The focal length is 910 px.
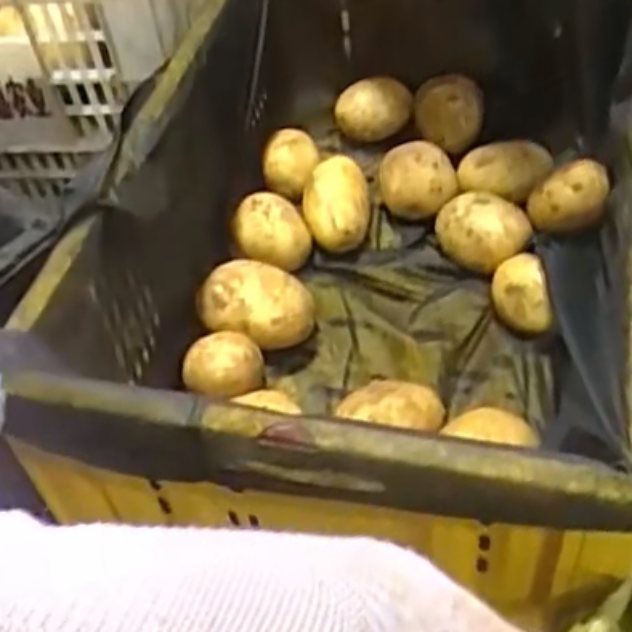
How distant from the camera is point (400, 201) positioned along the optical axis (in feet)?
2.898

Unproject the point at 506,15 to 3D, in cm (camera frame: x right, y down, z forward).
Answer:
(19.1, -30.3, 89.8)

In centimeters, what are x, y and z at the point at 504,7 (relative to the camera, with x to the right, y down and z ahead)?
(18.9, -30.9, 89.2)

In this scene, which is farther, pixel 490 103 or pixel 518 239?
pixel 490 103

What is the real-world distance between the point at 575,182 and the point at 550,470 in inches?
15.35

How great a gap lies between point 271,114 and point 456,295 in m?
0.324

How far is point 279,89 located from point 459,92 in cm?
20.0

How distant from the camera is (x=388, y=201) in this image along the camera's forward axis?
89.1 cm

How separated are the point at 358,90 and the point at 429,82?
3.00 inches

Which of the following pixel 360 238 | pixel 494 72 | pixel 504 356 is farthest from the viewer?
pixel 494 72

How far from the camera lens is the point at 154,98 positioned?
28.74 inches

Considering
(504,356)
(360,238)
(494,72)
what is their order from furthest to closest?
(494,72) > (360,238) > (504,356)

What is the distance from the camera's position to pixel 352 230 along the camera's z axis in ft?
2.818

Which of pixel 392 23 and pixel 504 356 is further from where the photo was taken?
pixel 392 23

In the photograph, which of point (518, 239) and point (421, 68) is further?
point (421, 68)

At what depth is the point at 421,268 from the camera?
848 mm

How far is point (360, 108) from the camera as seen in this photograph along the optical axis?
0.965 meters

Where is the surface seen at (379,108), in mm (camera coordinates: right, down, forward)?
(68, -224, 971)

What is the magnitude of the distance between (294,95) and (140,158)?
357 mm

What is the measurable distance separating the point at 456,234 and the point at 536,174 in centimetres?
10.0

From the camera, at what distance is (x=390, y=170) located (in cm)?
89.5

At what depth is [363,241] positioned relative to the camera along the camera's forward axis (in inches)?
34.15

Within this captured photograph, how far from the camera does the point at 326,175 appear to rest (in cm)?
89.4
